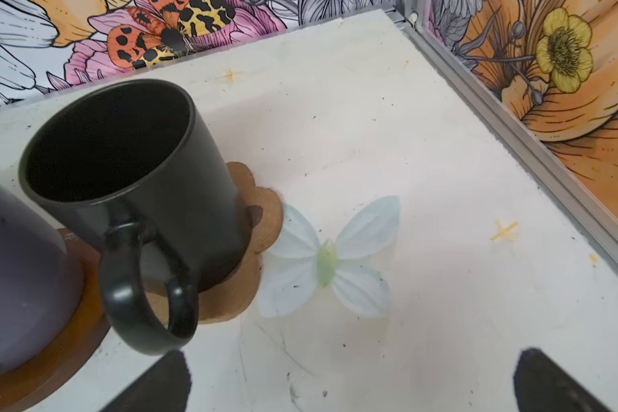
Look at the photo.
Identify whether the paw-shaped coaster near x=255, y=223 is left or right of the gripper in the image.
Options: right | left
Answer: left
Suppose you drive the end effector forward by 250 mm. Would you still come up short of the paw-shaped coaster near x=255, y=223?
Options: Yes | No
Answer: No
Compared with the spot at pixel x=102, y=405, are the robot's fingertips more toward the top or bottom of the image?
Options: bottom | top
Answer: top
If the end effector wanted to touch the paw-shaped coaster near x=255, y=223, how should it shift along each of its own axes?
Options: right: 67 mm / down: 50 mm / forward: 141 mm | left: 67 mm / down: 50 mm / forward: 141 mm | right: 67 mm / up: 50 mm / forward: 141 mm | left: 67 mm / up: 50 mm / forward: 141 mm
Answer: left: 67 mm / down: 50 mm / forward: 141 mm
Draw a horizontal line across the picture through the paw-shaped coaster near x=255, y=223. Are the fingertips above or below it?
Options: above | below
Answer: below
